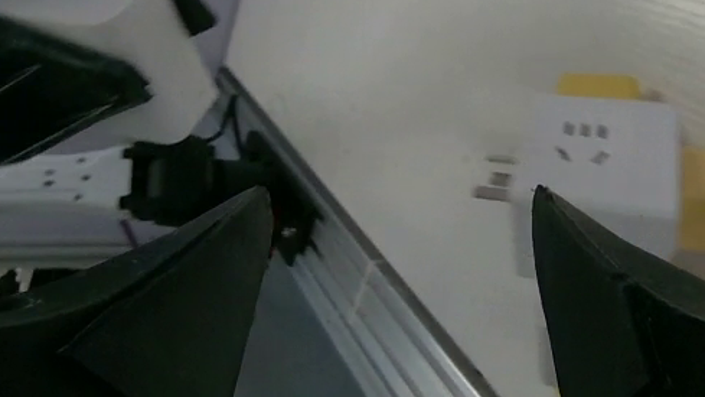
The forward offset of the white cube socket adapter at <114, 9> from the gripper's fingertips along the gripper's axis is 0.058 meters.
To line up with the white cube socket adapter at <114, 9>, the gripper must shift left.
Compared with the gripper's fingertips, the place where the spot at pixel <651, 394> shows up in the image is lower.
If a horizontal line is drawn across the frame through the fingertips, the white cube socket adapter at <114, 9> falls above it.
